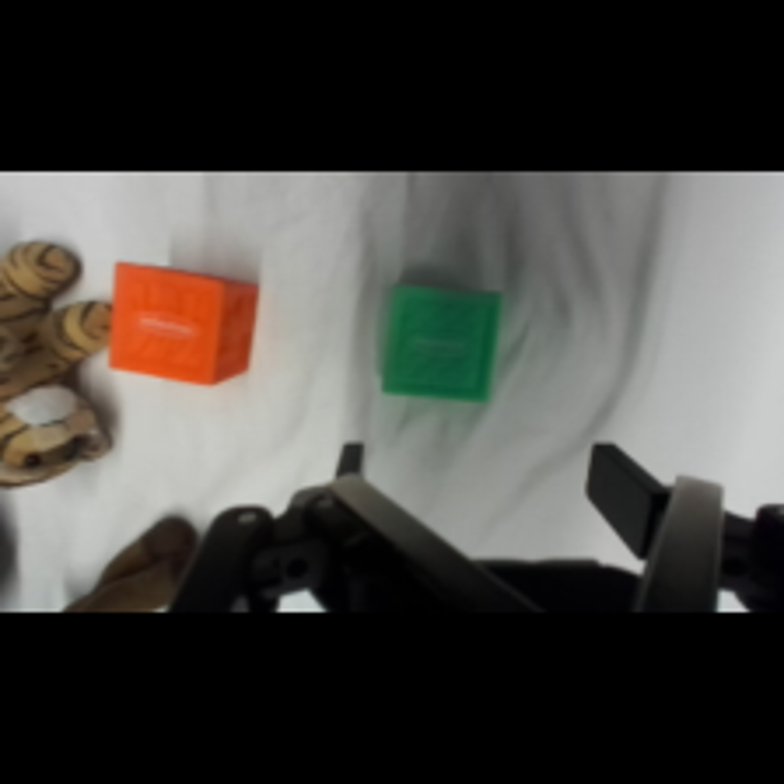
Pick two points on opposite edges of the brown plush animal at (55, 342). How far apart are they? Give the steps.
Real span: about 12.8 cm
Endpoints: (55, 474), (56, 250)
Apparent span = sqrt((56 - 55)^2 + (474 - 250)^2) = 224 px
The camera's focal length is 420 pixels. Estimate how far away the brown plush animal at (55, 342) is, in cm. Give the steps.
Depth = focal length * real span / apparent span = 420 * 12.8 / 224 = 24.0 cm
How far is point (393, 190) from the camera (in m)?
0.243
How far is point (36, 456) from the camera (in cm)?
23.3
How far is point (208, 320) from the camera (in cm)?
20.9
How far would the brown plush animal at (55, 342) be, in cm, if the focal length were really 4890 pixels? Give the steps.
Depth = focal length * real span / apparent span = 4890 * 12.8 / 224 = 279.4 cm
